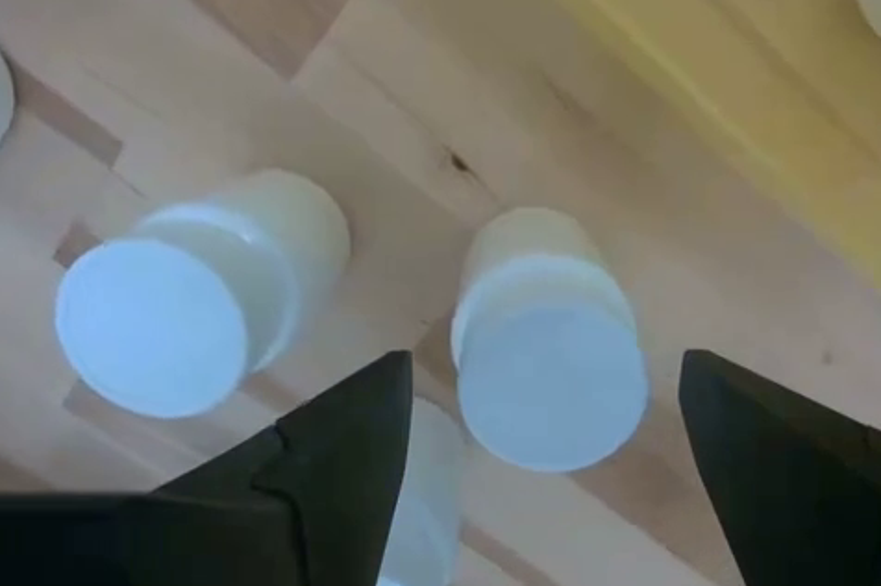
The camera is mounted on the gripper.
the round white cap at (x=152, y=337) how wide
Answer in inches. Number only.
1.4
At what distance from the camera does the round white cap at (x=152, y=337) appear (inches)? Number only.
4.2
